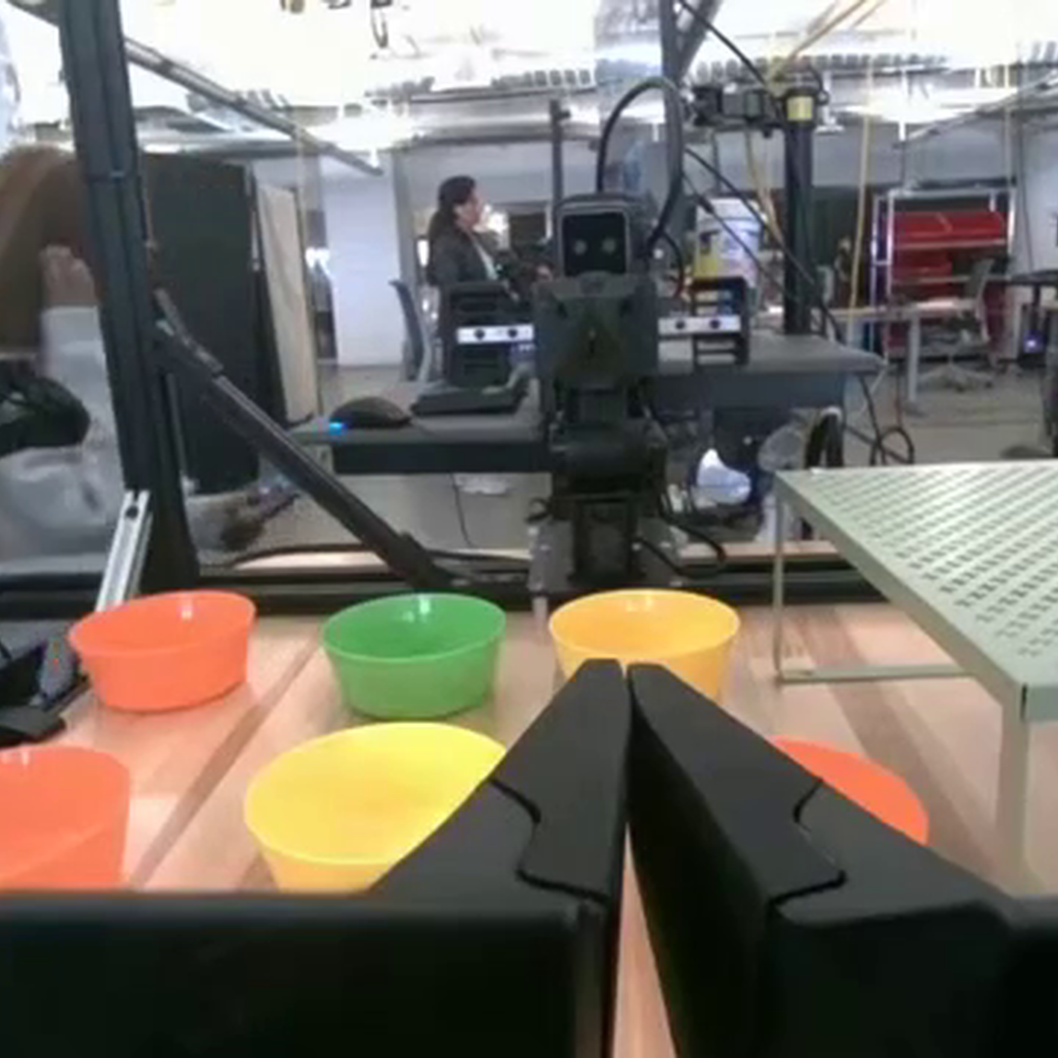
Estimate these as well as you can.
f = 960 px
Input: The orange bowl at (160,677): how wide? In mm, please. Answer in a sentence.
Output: A gripper closing on the orange bowl at (160,677) needs an opening of about 101 millimetres.
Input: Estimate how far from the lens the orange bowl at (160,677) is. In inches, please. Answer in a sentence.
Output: Looking through the camera, the orange bowl at (160,677) is about 23.5 inches away.
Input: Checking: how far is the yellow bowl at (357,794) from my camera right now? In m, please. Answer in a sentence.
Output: Measured from the camera, the yellow bowl at (357,794) is 0.449 metres away.
